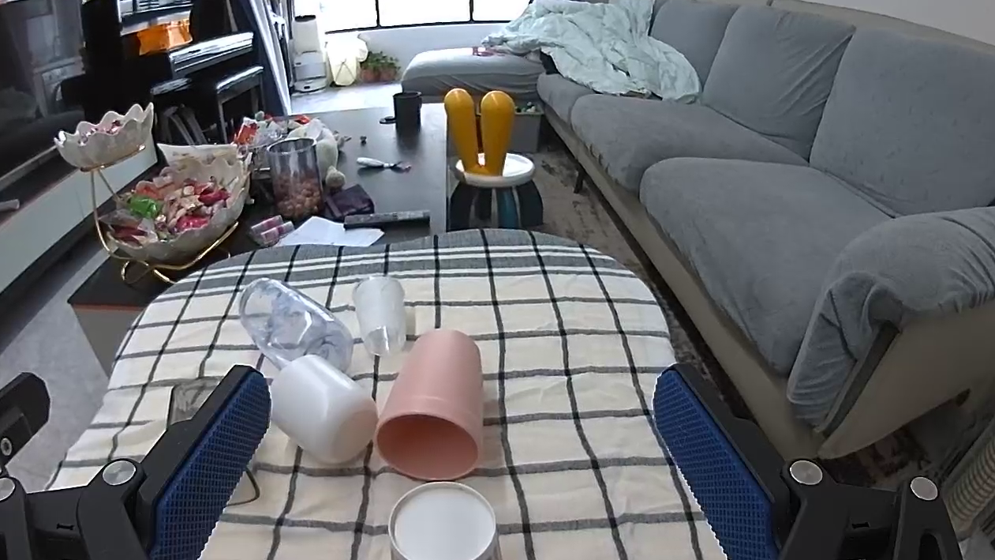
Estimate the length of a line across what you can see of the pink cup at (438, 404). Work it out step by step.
Physical size ≈ 6.6 cm
Opposite edges: (385, 401), (482, 407)
Size in pixels = √((482 − 385)² + (407 − 401)²) = 97 px
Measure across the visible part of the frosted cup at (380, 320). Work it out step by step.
Physical size ≈ 7.8 cm
Opposite edges: (377, 276), (383, 356)
Size in pixels = √((383 − 377)² + (356 − 276)²) = 80 px
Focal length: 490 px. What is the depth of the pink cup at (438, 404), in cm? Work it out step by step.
Depth = focal length × physical size ÷ size in pixels = 490 × 6.6 ÷ 97 = 33.3 cm
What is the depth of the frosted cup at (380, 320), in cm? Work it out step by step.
Depth = focal length × physical size ÷ size in pixels = 490 × 7.8 ÷ 80 = 47.8 cm
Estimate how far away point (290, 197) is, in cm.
90.9
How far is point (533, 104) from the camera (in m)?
2.474
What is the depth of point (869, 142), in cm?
91.9
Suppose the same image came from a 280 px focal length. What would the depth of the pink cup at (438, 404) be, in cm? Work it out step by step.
Depth = focal length × physical size ÷ size in pixels = 280 × 6.6 ÷ 97 = 19.1 cm
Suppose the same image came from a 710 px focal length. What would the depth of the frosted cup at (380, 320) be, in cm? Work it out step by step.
Depth = focal length × physical size ÷ size in pixels = 710 × 7.8 ÷ 80 = 69.2 cm
